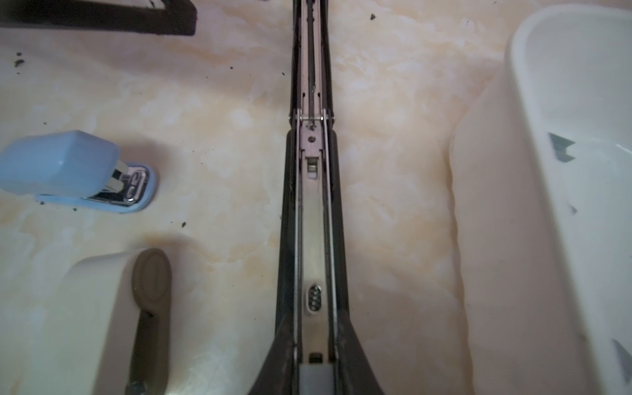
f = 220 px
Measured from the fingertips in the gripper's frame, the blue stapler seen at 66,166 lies 0.099 m left, 0.058 m up and 0.025 m forward.
